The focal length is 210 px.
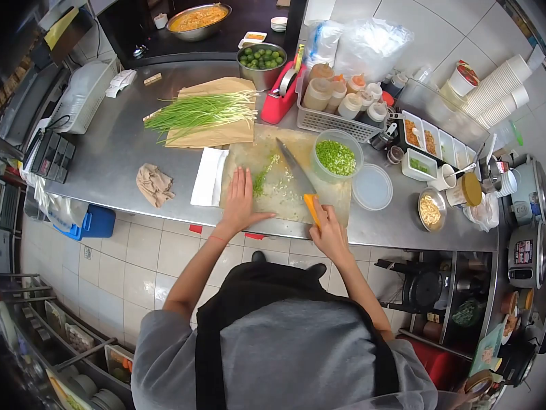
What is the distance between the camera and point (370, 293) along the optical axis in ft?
1.286

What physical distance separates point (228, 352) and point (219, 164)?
0.444 metres

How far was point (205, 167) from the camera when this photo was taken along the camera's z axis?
1.753 ft

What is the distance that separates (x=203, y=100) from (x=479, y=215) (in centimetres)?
113.5

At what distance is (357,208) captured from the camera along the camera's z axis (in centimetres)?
55.5

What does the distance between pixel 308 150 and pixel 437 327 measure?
1583 millimetres

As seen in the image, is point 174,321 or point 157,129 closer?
point 174,321

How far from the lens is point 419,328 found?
1.149 meters

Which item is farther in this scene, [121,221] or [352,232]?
[121,221]

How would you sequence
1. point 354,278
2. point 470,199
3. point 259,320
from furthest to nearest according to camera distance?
point 470,199 → point 354,278 → point 259,320

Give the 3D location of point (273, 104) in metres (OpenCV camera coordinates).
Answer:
(-0.001, -0.273, 0.525)

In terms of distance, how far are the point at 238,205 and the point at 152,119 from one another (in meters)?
0.446

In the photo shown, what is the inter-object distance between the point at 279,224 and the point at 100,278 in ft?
5.985

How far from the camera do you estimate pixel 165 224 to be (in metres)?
1.372

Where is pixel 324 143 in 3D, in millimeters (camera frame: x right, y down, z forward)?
(143, -172, 561)

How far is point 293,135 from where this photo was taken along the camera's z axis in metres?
0.579

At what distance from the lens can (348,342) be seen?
0.193 meters

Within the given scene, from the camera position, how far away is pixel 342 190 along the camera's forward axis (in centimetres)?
55.6

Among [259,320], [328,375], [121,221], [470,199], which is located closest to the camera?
[328,375]

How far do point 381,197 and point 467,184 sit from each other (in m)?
0.359

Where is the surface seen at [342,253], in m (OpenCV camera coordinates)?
(0.149, 0.105, 0.427)

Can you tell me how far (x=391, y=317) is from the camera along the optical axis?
1.321 m
